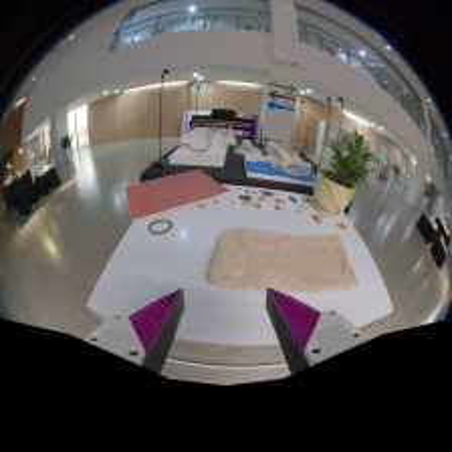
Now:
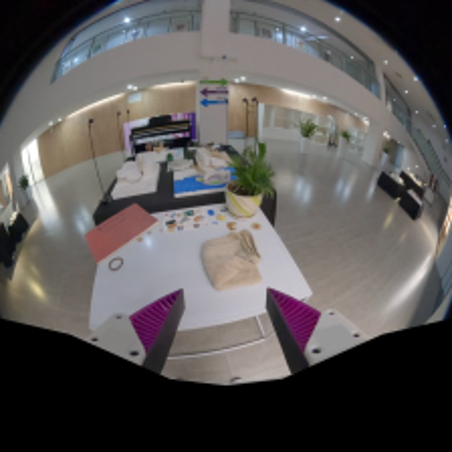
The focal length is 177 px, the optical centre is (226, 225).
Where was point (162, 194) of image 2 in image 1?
[231, 171]
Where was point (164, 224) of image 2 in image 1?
[237, 197]
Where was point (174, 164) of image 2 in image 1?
[243, 149]
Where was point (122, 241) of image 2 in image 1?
[176, 202]
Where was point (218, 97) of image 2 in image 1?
[286, 103]
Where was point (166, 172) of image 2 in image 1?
[234, 154]
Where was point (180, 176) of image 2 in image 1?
[253, 159]
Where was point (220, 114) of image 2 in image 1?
[286, 119]
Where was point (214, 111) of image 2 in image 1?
[280, 116]
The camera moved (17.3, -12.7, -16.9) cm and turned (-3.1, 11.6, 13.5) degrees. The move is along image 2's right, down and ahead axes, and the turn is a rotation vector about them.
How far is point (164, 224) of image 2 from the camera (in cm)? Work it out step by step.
Match in image 1: (237, 197)
Lens distortion: small
Corrected for the turn = (237, 197) rotated by (3.1, -11.6, -13.5) degrees = (193, 189)
Disparity in y = 189 - 224 = -35 px
Pixels from centre = 189 - 225 = -36 px
Depth = (focal length × move down - pixels from centre × move ahead) / disparity = (177 × (-12.7) - (-36) × (-16.9)) / (-35) = (-2247.9 - 608.4) / (-35) = -2856.3 / (-35) = 81.6 cm
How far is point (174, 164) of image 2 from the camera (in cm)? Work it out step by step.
Match in image 1: (243, 149)
Lens distortion: too large to triangulate
Depth by eye ≈ 139.1 cm
